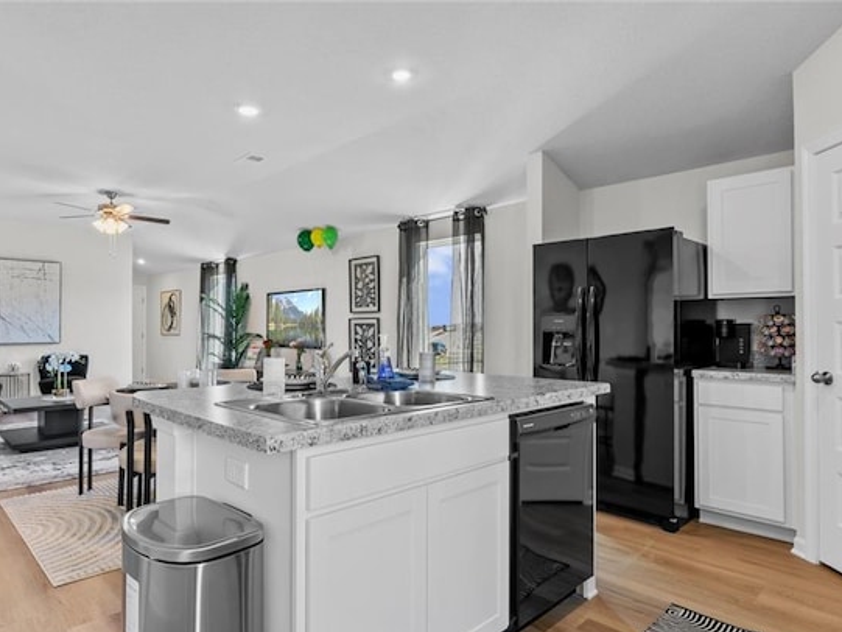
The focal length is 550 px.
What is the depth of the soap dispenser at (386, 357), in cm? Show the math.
Endpoints: (385, 334), (385, 380)
Physical size ≈ 21.7 cm
Size in pixels = 380 - 334 = 46 px
Depth = focal length · physical size / size in pixels = 550 · 21.7 / 46 = 259.5 cm
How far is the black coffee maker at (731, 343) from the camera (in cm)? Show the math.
Endpoints: (733, 319), (733, 368)
Physical size ≈ 34.2 cm
Size in pixels = 368 - 319 = 49 px
Depth = focal length · physical size / size in pixels = 550 · 34.2 / 49 = 383.9 cm
